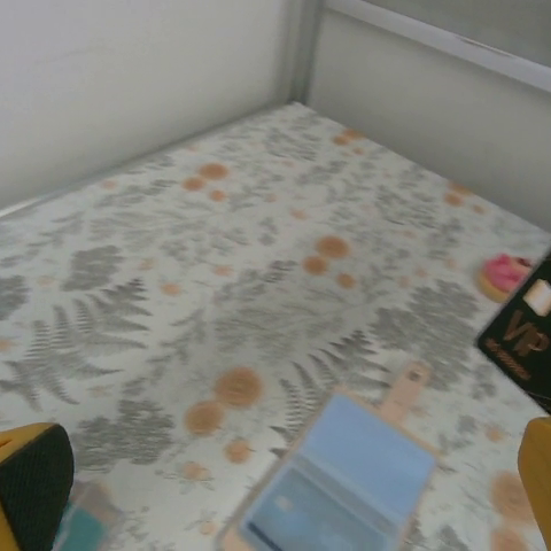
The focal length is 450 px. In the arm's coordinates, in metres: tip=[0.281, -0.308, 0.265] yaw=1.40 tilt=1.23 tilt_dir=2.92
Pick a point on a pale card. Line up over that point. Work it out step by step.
Pale card: pixel (307, 519)
Going straight down, the gripper lands: below the image
Error right in the image ≈ 0.041 m
Error up in the image ≈ 0.062 m
Image right, in the arm's axes = (cos(yaw), sin(yaw)) = (cos(1.40), sin(1.40)) = (0.170, 0.985)
Image up, in the arm's axes = (-sin(yaw), cos(yaw)) = (-0.985, 0.170)
Move = error right · image right + error up · image up = 0.041 · (0.170, 0.985) + 0.062 · (-0.985, 0.170) = (-0.054, 0.051) m
New position = tip + move = (0.281, -0.308) + (-0.054, 0.051) = (0.227, -0.257) m
Length of the move = √((-0.054)² + 0.051²) = 0.074 m
Lined up before moving (within 0.02 m)? 0.074 ≥ 0.02, so no
